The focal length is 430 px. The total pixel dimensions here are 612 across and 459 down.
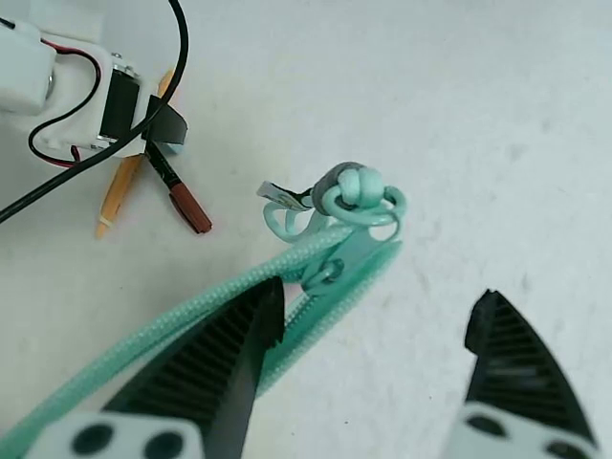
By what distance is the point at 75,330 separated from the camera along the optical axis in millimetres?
312

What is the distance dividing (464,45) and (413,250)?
164 mm

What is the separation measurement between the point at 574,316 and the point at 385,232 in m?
0.144

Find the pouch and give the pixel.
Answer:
[356, 247]

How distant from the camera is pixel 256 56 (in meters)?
0.338

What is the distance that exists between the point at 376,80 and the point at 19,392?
34.7 centimetres

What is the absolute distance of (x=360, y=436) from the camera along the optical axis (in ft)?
0.975

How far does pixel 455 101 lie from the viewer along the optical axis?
32.7cm

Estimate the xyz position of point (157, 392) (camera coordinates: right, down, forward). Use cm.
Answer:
(-3.0, 3.1, 8.3)

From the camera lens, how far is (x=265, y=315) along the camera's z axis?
115mm

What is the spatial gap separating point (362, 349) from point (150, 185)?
7.81 inches

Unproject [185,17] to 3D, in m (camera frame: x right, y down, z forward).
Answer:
(-0.102, -0.169, 0.344)

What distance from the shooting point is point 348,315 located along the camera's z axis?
12.12 inches

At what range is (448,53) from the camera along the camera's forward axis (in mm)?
333

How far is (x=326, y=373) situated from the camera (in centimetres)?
30.3
